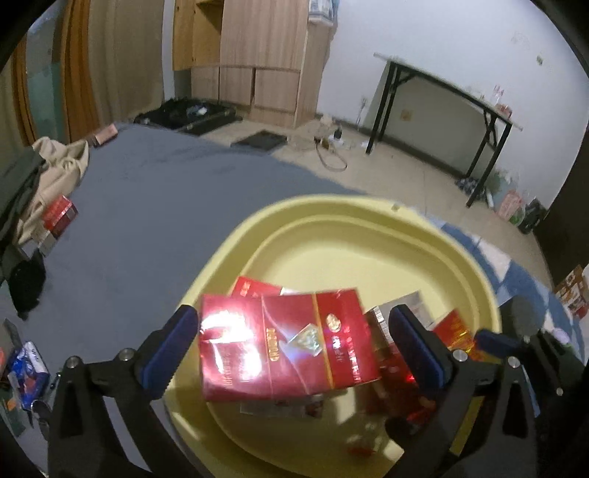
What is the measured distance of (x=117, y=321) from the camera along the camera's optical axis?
161mm

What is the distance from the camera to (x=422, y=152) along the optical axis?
171.6 cm

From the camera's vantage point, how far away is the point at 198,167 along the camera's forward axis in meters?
0.307

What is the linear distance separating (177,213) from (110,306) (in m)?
0.134

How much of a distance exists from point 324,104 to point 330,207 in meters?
2.039

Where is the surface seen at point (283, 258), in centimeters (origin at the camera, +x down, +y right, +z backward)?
(1.3, -0.7, -21.4)

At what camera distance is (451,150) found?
157.3 cm

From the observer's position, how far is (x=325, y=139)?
4.968 ft

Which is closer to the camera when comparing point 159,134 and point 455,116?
point 159,134

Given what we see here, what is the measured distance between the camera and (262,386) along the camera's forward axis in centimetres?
10.2

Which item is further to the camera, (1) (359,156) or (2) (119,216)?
(1) (359,156)

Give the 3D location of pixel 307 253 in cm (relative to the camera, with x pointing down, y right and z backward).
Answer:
(0.9, 1.6, -22.3)

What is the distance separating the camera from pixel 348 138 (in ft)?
5.597

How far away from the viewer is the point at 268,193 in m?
0.283

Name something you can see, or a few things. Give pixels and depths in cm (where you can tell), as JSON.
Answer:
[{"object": "yellow tub", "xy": [368, 209], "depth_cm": 21.7}, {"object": "red box", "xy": [287, 345]}]

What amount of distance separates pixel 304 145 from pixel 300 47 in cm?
75.8

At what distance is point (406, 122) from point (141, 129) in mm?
1989

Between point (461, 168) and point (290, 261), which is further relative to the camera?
point (461, 168)
